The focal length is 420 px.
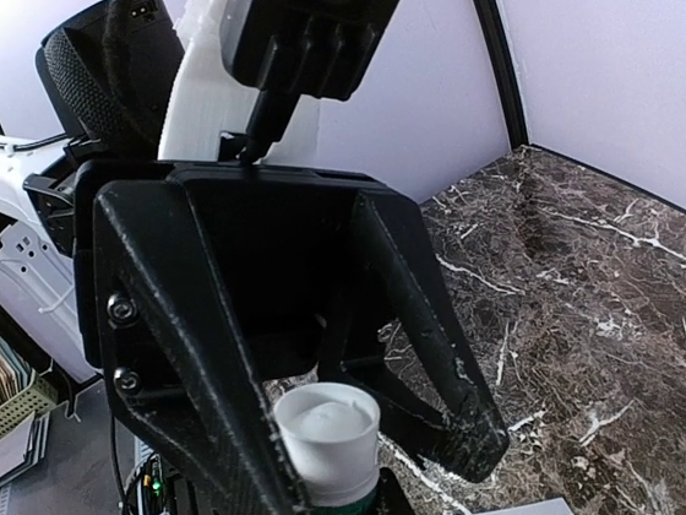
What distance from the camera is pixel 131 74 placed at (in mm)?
138

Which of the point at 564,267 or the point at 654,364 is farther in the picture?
the point at 564,267

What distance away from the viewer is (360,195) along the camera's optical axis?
0.388 ft

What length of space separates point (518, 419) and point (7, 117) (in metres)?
0.75

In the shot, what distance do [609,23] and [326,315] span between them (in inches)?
23.76

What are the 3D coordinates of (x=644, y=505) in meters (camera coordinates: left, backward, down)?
(-0.257, -0.246, 0.203)

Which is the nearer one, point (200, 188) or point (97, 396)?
point (200, 188)

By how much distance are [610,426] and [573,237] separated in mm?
279

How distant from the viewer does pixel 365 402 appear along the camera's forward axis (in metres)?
0.08

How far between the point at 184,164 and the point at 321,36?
0.173ft

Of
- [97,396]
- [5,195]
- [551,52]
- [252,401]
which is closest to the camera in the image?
[252,401]

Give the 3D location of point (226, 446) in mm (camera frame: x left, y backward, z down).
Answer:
(19, -61, 30)

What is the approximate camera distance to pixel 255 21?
0.286 feet

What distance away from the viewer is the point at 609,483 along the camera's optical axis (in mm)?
277

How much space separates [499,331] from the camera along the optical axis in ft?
1.49

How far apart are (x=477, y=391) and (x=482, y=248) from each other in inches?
20.68

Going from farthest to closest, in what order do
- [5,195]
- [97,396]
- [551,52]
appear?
[97,396], [551,52], [5,195]

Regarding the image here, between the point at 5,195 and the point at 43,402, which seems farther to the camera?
the point at 43,402

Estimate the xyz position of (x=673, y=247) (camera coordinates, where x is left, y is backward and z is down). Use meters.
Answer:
(-0.429, -0.430, -0.018)

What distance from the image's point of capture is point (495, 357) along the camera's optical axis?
1.415 ft

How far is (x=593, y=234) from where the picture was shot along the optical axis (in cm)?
50.5

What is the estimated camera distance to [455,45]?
2.182 feet

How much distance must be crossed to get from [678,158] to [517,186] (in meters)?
0.27
